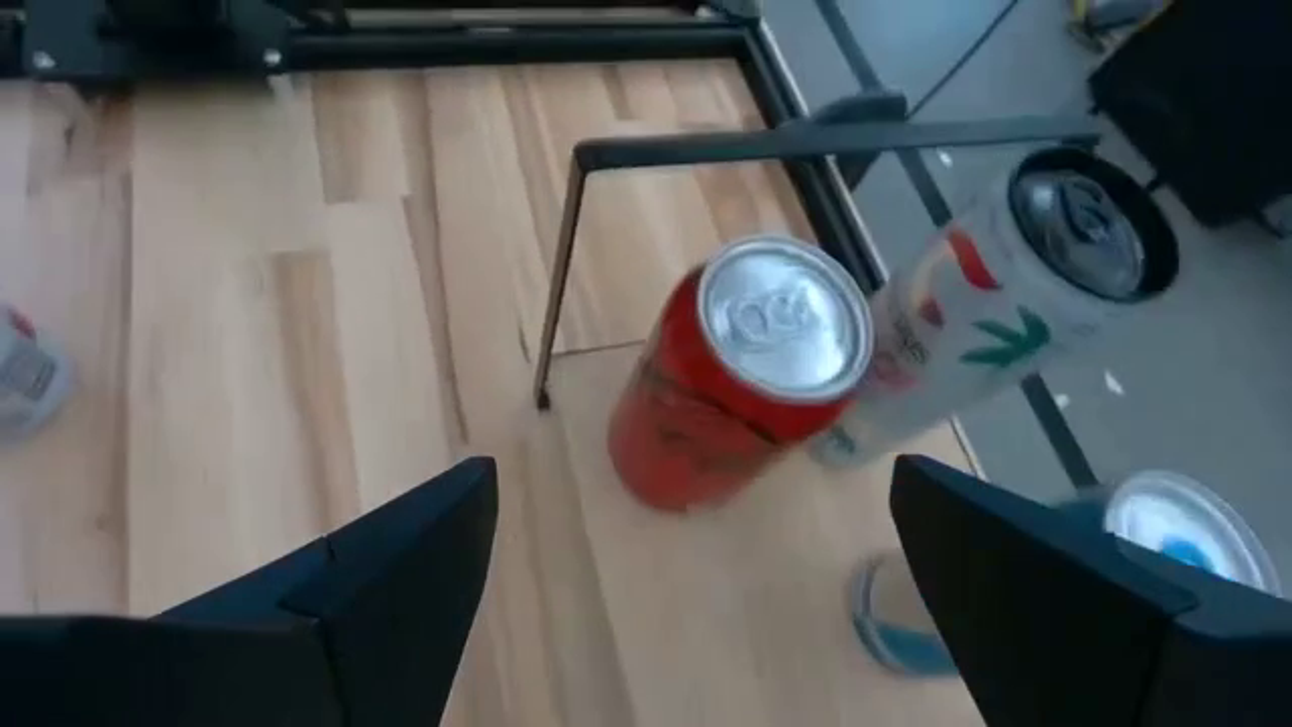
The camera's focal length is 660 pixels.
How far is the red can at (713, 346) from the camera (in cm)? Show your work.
Real span ≈ 5.8 cm
Endpoints: (673, 291), (787, 448)
Apparent span = sqrt((787 - 673)^2 + (448 - 291)^2) = 194 px
Distance = focal length * real span / apparent span = 660 * 5.8 / 194 = 19.7 cm
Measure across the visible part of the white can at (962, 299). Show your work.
Real span ≈ 5.2 cm
Endpoints: (927, 249), (1019, 379)
Apparent span = sqrt((1019 - 927)^2 + (379 - 249)^2) = 159 px
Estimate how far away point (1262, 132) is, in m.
1.683
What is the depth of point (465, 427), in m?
0.328
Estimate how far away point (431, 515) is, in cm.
8.1
